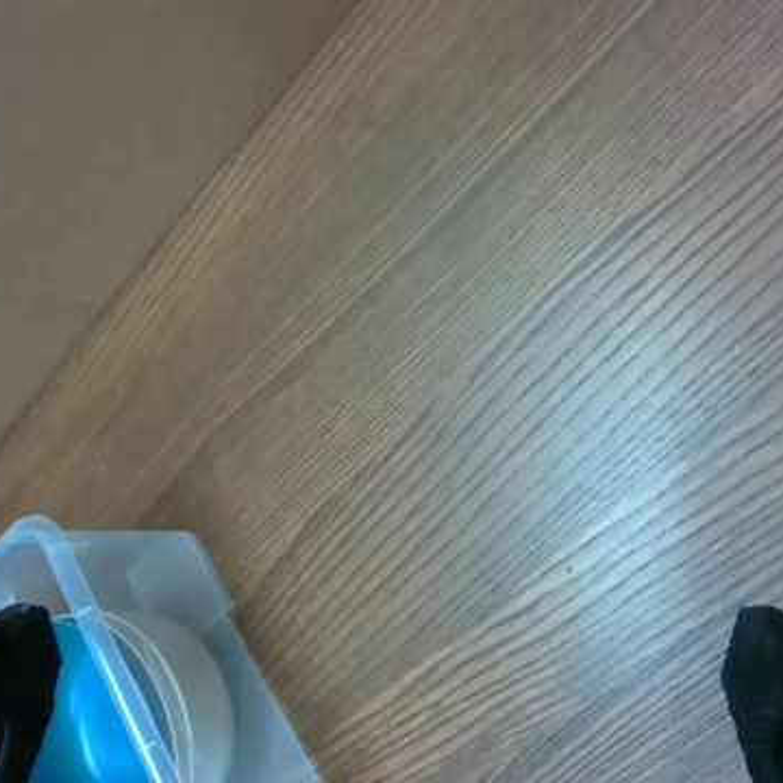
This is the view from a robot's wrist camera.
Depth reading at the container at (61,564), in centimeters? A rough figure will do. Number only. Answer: 40
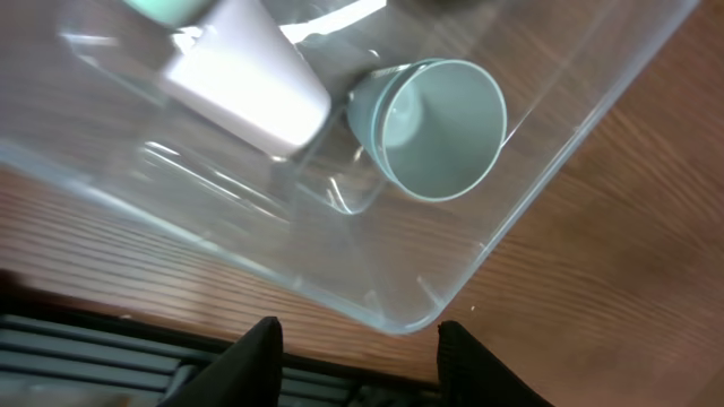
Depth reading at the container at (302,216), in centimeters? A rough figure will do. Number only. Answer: 32
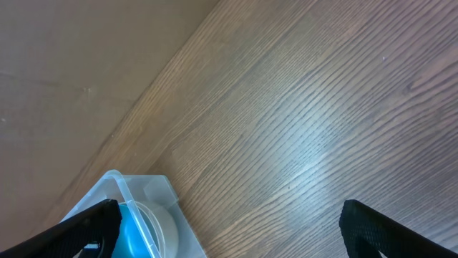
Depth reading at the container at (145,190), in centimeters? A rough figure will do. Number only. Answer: 49
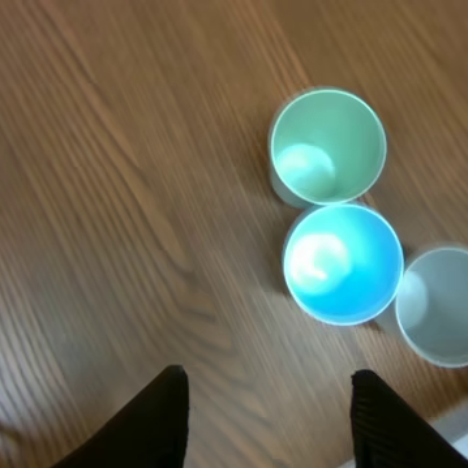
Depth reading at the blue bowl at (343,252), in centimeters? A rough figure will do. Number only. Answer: 34
